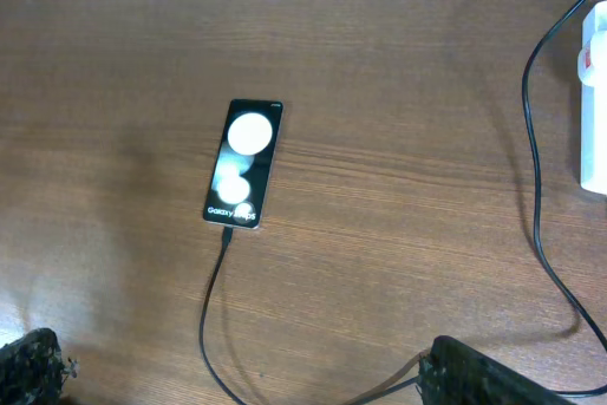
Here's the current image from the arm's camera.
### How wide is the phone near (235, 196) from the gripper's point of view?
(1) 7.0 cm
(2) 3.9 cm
1

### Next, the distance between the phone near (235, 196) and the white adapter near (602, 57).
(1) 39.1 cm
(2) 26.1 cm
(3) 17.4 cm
1

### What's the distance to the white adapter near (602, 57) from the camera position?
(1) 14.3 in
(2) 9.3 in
1

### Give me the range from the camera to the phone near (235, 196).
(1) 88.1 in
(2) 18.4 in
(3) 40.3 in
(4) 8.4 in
2

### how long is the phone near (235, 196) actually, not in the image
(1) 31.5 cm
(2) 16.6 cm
2

